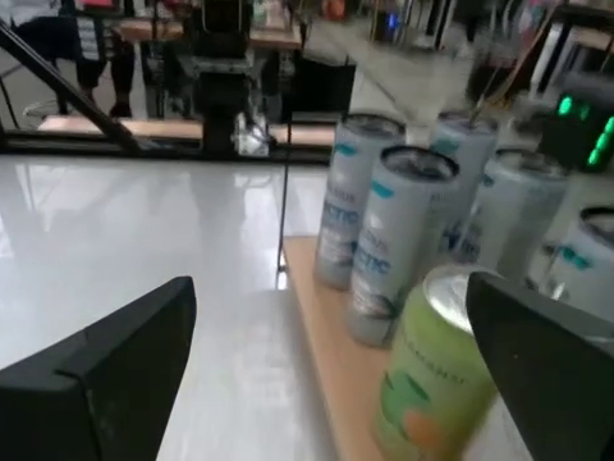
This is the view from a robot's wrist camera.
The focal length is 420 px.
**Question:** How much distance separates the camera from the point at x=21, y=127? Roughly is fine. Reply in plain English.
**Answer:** The camera is 72 cm from the point at x=21, y=127.

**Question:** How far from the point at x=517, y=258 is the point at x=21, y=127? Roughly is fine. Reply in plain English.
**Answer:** 80 cm

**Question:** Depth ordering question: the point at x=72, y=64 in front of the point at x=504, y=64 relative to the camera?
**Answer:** yes

